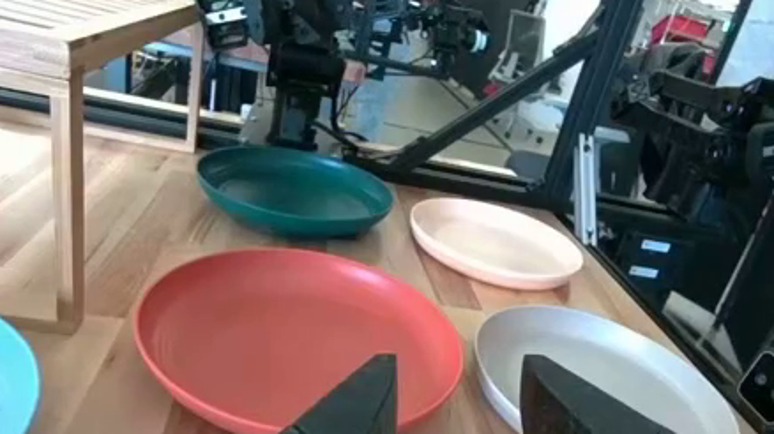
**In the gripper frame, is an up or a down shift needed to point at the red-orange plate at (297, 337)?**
down

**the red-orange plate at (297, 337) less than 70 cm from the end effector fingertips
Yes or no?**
yes

